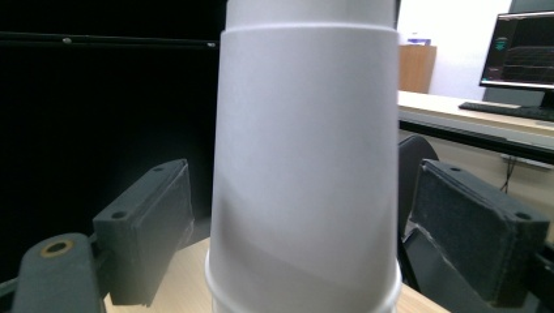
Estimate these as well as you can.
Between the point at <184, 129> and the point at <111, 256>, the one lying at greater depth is the point at <184, 129>.
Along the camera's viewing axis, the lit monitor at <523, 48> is 1.33 m out.
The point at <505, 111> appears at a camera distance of 1.34 m.
